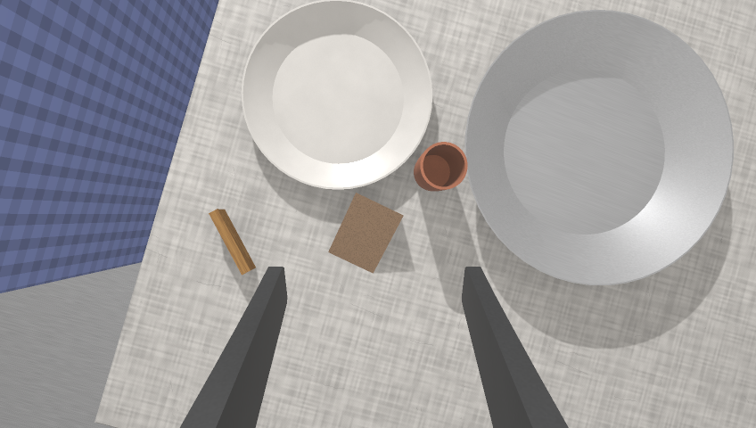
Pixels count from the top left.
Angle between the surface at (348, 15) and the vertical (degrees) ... 60
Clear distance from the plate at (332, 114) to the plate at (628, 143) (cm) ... 3.6
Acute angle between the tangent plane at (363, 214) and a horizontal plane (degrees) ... 23
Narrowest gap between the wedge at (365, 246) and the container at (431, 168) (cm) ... 3.3
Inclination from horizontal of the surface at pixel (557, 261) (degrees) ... 32
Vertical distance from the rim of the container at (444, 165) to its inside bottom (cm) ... 5.3
